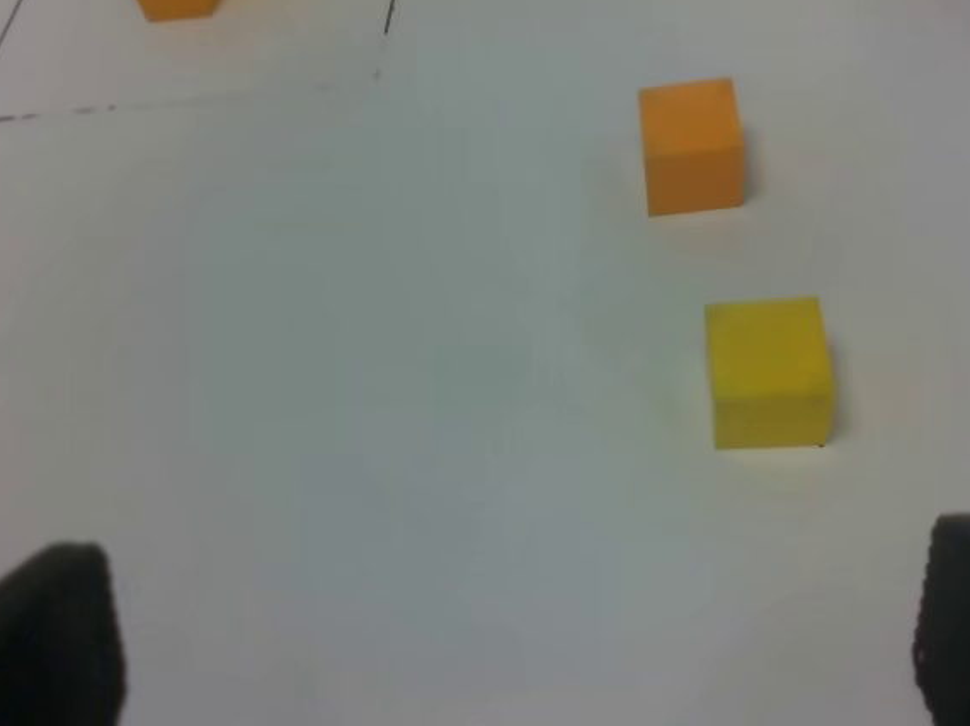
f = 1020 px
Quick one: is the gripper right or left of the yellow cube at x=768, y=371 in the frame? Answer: left
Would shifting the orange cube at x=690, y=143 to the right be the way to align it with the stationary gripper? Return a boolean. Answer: false
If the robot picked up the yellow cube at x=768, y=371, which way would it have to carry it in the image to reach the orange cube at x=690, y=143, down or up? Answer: up
